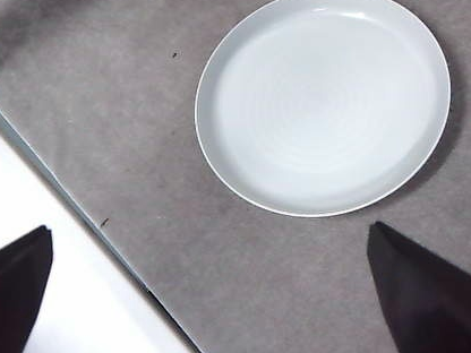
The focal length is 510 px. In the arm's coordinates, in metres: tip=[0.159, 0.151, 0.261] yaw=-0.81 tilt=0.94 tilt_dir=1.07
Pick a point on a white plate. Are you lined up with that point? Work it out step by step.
White plate: at (323, 95)
Where the gripper would land if it went straight down: (356, 339)
Offset right in the image ≈ -0.001 m
Offset up in the image ≈ 0.170 m
Image right, in the arm's axes = (cos(yaw), sin(yaw)) = (cos(-0.81), sin(-0.81)) = (0.689, -0.724)
Image up, in the arm's axes = (-sin(yaw), cos(yaw)) = (0.724, 0.689)
Move = offset right × image right + offset up × image up = -0.001 × (0.689, -0.724) + 0.170 × (0.724, 0.689) = (0.122, 0.118) m
Goal = tip + move = (0.159, 0.151) + (0.122, 0.118) = (0.281, 0.269) m
Distance to move = √(0.122² + 0.118²) = 0.170 m
Lined up (within 0.02 m)? 0.170 ≥ 0.02, so no
